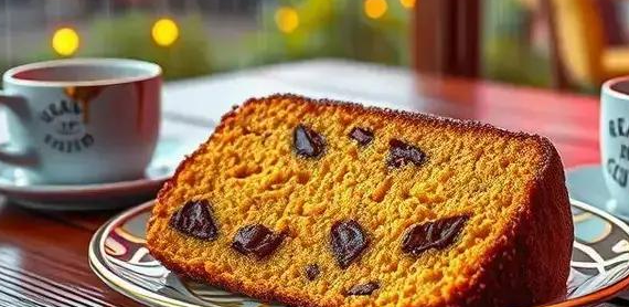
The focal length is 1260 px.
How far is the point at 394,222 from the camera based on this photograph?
675mm

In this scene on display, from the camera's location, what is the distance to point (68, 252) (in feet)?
2.72

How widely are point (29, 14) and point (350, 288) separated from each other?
259 centimetres

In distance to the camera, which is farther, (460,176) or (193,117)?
(193,117)

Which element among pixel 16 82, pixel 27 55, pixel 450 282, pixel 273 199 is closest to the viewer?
pixel 450 282

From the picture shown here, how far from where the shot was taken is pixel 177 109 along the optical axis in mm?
1336

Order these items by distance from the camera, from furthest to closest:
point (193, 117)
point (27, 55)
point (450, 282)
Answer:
point (27, 55), point (193, 117), point (450, 282)

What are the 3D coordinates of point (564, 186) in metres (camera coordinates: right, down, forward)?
(0.14, 0.02, 0.68)

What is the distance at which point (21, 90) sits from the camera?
3.05ft

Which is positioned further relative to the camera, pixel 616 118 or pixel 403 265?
pixel 616 118

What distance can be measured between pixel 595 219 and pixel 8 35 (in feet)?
8.06

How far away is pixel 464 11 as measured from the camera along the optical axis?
7.83 feet

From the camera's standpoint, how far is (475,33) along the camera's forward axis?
243cm

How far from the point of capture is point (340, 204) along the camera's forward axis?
27.8 inches

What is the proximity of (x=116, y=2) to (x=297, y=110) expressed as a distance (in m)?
2.66

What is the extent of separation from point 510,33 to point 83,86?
4.68m

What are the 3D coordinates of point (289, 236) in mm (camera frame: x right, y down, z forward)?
(-14, 46, 702)

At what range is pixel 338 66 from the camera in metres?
1.62

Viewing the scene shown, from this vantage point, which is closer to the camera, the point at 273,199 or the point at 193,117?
the point at 273,199

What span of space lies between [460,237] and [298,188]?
12 cm

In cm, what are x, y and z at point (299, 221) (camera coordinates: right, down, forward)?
(-1, 4, 71)

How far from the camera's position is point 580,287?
67 centimetres

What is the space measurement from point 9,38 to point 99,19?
0.98ft
